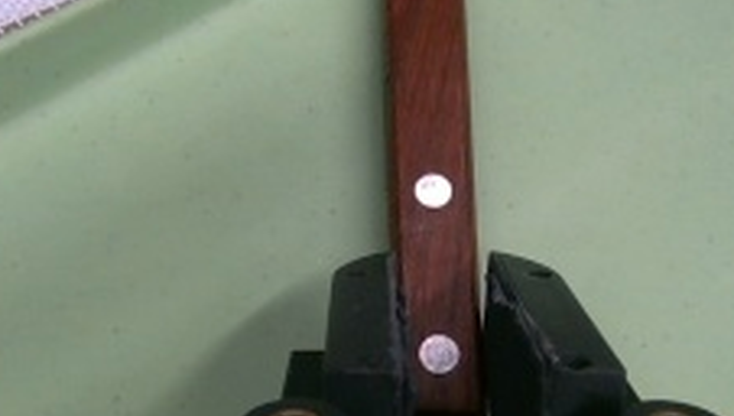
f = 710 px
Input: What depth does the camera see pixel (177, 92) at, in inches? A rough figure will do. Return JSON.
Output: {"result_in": 5}
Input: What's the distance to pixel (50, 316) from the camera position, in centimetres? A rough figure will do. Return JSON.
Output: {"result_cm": 11}
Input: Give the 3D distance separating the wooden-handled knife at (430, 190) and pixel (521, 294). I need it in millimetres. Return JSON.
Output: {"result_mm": 22}
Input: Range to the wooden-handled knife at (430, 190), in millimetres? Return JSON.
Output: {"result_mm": 101}
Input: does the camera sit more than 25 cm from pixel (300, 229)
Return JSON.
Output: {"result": false}
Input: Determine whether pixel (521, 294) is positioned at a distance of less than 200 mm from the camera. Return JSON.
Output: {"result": true}
